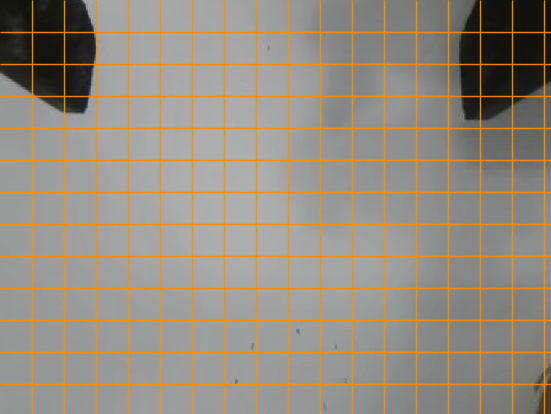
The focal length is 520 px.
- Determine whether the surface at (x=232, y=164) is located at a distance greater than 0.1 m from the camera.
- yep
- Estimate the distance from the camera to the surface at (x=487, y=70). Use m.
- 0.107 m
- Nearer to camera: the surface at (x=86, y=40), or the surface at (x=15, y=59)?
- the surface at (x=15, y=59)
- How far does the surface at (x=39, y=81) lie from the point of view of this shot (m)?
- 0.102 m
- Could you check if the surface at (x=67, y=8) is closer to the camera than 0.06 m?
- nope
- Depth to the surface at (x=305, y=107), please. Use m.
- 0.329 m
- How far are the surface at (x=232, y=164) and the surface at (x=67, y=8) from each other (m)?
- 0.233 m
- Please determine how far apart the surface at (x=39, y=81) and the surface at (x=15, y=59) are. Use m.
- 0.008 m
